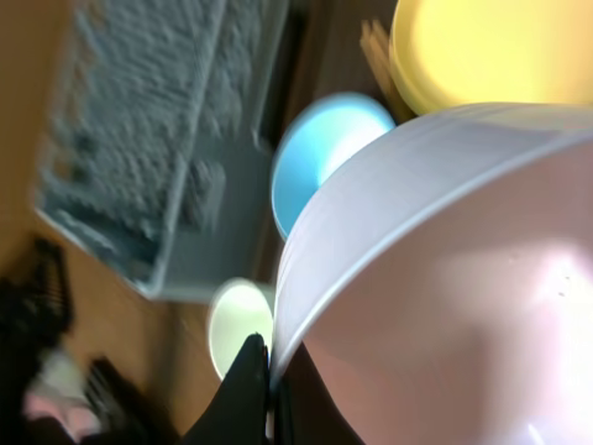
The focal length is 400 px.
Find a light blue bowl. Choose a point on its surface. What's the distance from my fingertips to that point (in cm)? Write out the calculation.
Where the fingertips would meet: pixel (267, 368), depth ~ 9.5 cm
Light blue bowl: pixel (344, 121), depth ~ 31.7 cm
Ahead = object depth - fingertip depth = 31.7 - 9.5 = 22.2 cm
Right of the fingertips ~ 6.0 cm
Down from the fingertips ~ -11.3 cm
Straight-line distance = sqrt(ahead**2 + right**2 + down**2) = sqrt(22.2**2 + 6.0**2 + (-11.3)**2) = 25.6 cm
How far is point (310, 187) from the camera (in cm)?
35.0
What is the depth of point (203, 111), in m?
0.358
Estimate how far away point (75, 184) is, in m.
0.734
